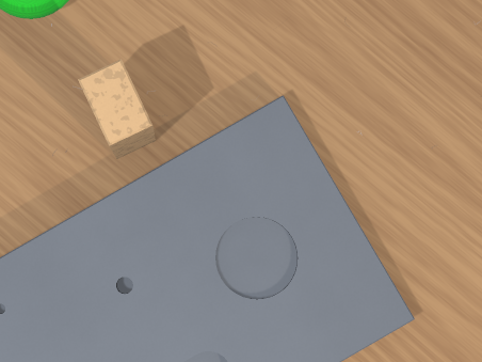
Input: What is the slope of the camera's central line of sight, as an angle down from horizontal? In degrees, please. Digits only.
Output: 86
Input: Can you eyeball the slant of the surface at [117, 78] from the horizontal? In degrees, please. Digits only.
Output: 0
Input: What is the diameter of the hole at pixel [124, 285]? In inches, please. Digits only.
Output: 0.3
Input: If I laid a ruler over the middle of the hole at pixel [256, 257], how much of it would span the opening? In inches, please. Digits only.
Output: 1.3
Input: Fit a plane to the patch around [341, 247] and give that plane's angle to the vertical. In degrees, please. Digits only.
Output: 90
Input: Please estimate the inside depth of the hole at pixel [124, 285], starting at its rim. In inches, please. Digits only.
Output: 0.3
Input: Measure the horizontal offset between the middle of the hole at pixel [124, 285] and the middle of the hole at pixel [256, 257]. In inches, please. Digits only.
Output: 2.2
